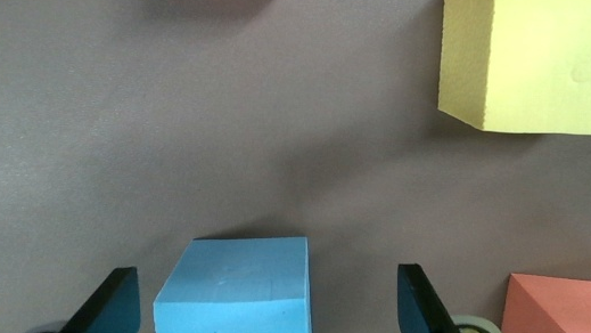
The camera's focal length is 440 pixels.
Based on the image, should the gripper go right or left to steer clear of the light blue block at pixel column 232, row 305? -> Right.
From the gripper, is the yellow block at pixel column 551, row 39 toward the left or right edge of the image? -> Right.
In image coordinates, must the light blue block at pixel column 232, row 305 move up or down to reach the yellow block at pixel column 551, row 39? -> Up.
